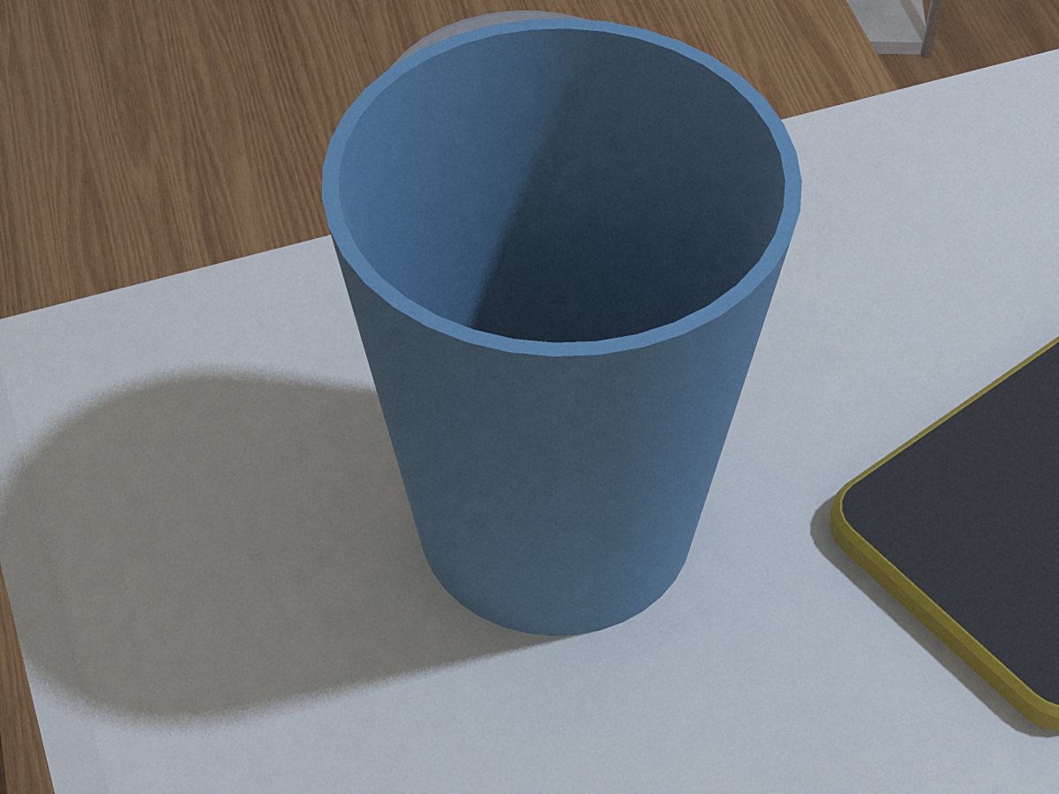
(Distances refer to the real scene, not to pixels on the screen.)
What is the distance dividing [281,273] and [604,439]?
156mm

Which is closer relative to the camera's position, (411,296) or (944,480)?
(411,296)

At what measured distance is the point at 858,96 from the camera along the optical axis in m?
1.247

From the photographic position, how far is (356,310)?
0.365m

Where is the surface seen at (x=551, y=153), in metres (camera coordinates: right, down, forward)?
(0.004, -0.049, 0.407)

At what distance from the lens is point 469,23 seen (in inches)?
49.73

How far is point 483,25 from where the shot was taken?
1.264m

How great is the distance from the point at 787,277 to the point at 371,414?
0.108m

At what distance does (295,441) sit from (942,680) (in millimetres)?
153

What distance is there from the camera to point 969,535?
0.430 metres

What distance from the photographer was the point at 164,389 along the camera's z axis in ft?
1.531

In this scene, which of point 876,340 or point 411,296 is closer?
point 411,296

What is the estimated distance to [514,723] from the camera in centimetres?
41.0

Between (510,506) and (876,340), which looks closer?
(510,506)

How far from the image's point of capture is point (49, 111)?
123.9 cm

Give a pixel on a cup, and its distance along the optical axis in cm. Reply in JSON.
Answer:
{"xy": [555, 245], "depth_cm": 42.3}

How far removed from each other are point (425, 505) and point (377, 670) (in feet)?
0.132

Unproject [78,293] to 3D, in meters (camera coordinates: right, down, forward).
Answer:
(-0.257, -0.059, 1.142)
